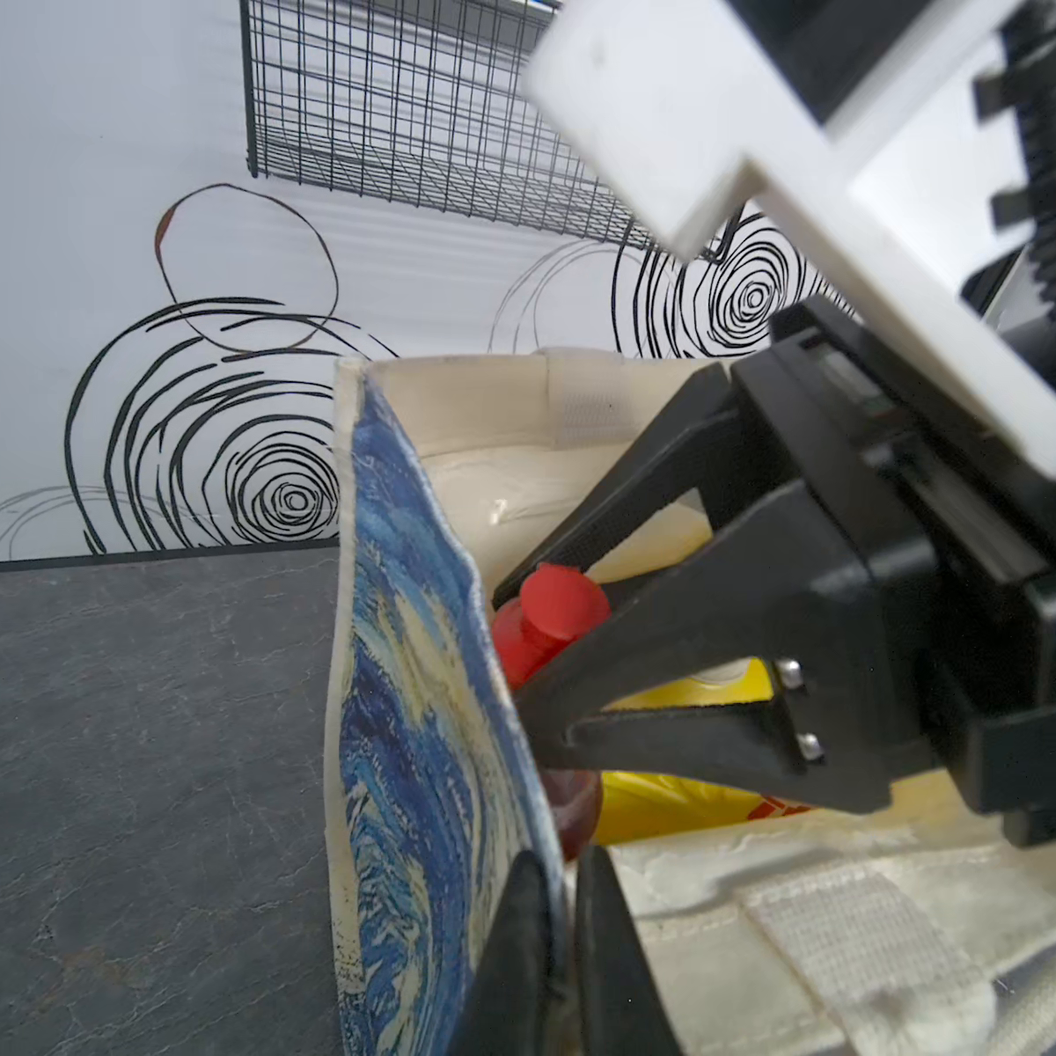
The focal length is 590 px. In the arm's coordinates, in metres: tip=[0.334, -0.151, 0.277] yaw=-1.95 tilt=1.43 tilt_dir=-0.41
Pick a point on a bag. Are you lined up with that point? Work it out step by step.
Bag: pixel (831, 933)
Spot straight below the gripper: (559, 868)
Gap right in the image ≈ 0.061 m
Gap up in the image ≈ 0.005 m (measured in the arm's xy plane; from this camera angle, the point appears below the landing spot)
Image right, in the arm's axes = (cos(yaw), sin(yaw)) = (cos(-1.95), sin(-1.95)) = (-0.370, -0.929)
Image up, in the arm's axes = (-sin(yaw), cos(yaw)) = (0.929, -0.370)
Move = gap right × image right + gap up × image up = 0.061 × (-0.370, -0.929) + 0.005 × (0.929, -0.370) = (-0.018, -0.059) m
Goal = tip + move = (0.334, -0.151) + (-0.018, -0.059) = (0.316, -0.210) m
Length of the move = √((-0.018)² + (-0.059)²) = 0.062 m
Lined up (within 0.02 m)? 0.062 ≥ 0.02, so no
